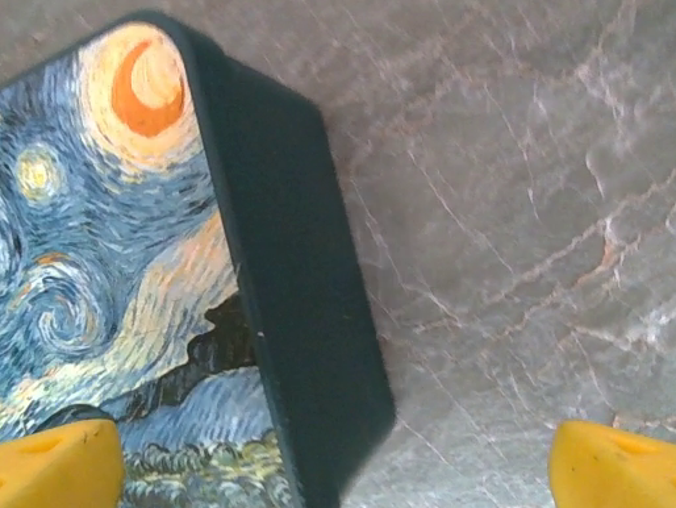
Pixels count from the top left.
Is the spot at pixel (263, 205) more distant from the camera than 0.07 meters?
yes

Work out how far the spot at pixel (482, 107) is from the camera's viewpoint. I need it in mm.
about 157 millimeters

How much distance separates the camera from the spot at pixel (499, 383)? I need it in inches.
about 6.3 inches

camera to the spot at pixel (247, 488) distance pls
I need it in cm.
about 10.7 centimeters

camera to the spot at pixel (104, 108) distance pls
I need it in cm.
about 11.3 centimeters

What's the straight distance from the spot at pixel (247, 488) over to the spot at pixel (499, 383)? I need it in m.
about 0.088 meters

